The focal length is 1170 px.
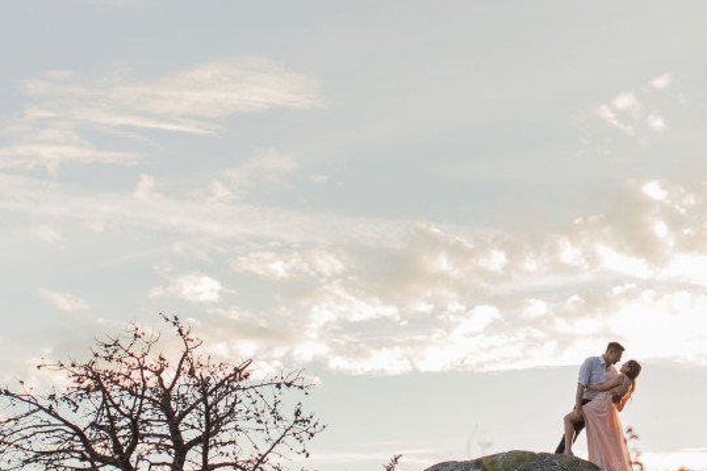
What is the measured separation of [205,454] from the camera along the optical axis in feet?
49.3

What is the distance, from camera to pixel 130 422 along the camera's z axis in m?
15.1

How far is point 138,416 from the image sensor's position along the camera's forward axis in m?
15.1

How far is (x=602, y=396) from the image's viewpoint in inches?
696

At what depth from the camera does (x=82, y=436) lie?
15.0 meters

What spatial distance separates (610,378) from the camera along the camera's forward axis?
17.7 m

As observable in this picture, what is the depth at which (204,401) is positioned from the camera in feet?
49.4

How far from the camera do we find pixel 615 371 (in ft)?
58.5

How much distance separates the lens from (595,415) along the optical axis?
57.8 ft
